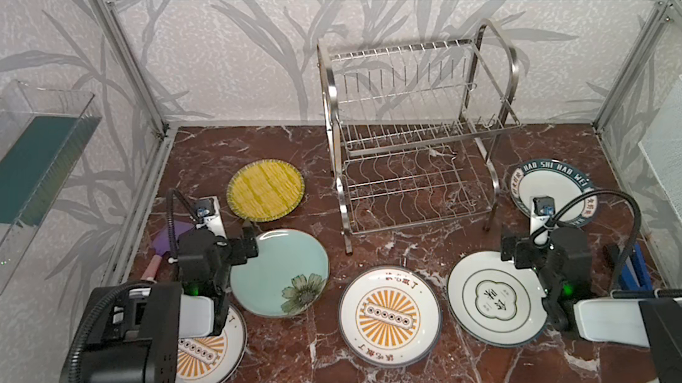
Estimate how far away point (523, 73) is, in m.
1.179
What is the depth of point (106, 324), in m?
0.488
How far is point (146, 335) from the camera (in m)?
0.477
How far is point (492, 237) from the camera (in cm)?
102.4
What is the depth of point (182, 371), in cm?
83.3
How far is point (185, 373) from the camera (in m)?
0.831
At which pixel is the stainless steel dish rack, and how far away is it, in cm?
(412, 143), 75.9 cm
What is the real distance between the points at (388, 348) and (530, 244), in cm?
32.2
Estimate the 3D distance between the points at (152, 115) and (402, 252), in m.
0.764
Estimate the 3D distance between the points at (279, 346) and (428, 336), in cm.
28.1
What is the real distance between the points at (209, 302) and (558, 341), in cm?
64.1
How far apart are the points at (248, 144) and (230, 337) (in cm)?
50.2
